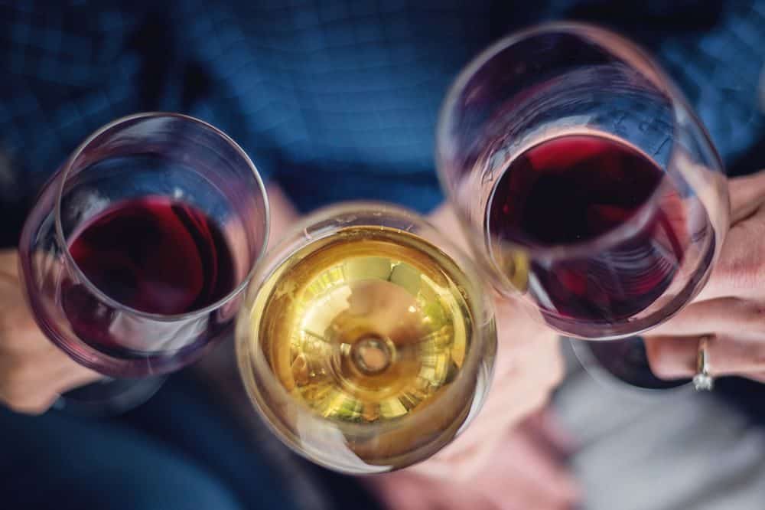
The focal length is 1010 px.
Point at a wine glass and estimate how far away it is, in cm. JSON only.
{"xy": [583, 184], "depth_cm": 34.6}
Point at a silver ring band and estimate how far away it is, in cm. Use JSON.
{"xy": [703, 367], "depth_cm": 38.0}
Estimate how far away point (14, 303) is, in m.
0.39
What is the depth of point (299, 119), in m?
0.48
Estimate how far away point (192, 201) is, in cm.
36.8
